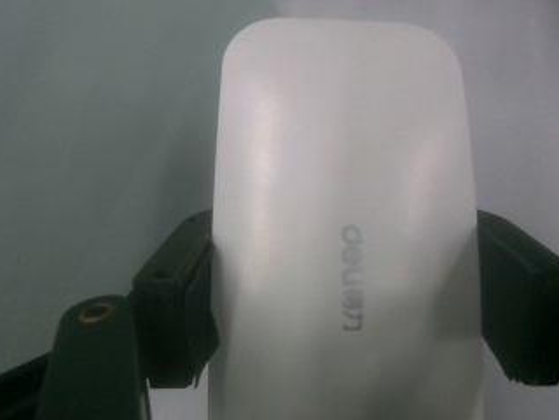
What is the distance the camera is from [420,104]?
0.282ft

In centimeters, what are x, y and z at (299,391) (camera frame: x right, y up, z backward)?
(0.4, -3.7, -7.7)

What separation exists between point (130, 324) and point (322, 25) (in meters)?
0.076

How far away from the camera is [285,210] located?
8.1cm

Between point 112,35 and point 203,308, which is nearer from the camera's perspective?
point 203,308

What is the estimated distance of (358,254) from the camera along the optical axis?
0.260 ft

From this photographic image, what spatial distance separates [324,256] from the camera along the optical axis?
8.0 cm

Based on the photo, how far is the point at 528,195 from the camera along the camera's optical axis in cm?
15.3

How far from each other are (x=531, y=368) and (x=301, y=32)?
0.085 m

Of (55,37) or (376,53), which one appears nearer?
(376,53)

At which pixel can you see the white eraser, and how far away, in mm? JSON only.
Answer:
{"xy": [345, 230], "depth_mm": 80}

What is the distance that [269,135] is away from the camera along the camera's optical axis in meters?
0.084

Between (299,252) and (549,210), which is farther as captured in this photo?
(549,210)

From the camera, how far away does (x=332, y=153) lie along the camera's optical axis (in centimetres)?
8.3

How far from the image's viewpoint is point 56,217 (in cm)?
16.4

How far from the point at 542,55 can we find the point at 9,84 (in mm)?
265

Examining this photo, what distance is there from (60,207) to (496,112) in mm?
198

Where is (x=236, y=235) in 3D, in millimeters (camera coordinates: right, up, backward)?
(-9, -5, -82)
